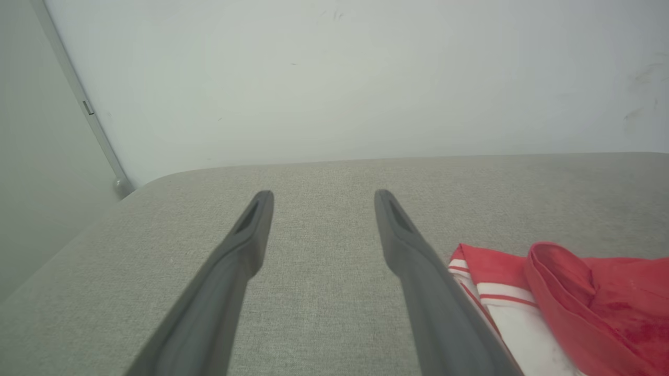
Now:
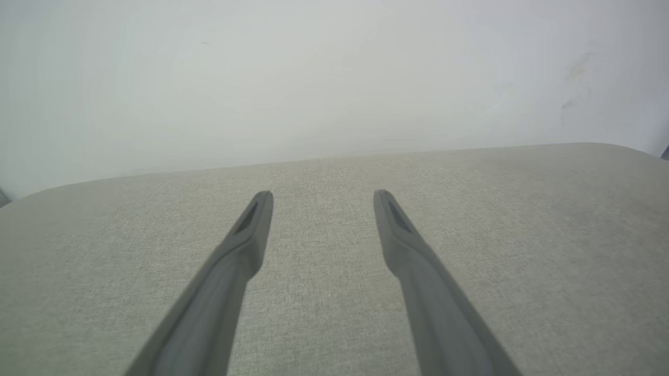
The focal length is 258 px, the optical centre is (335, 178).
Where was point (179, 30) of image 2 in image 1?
[275, 54]
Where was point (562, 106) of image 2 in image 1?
[624, 116]
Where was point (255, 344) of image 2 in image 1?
[356, 266]
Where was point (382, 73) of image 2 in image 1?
[440, 85]
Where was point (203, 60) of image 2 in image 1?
[291, 77]
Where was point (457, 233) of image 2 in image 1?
[504, 213]
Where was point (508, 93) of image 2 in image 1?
[565, 102]
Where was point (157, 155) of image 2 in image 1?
[247, 152]
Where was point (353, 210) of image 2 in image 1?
[418, 193]
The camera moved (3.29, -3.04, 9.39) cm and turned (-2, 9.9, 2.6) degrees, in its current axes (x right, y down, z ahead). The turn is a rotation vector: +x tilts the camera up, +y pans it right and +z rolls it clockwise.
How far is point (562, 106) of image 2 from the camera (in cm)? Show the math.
Same point in image 1: (624, 116)
Lens distortion: too large to triangulate
Estimated depth: about 65.8 cm
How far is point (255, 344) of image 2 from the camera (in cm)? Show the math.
Same point in image 1: (356, 266)
Lens distortion: small
Corrected for the turn = (356, 266) rotated by (2, -9.9, -2.6) degrees = (315, 256)
Shift in y = 256 - 344 = -88 px
Pixels from centre = 256 - 178 = 78 px
Depth = (focal length * move down - pixels from centre * move ahead) / shift = (258 * (-3.04) - 78 * 9.39) / (-88) = (-784.32 - 732.42) / (-88) = -1516.74 / (-88) = 17.2 cm
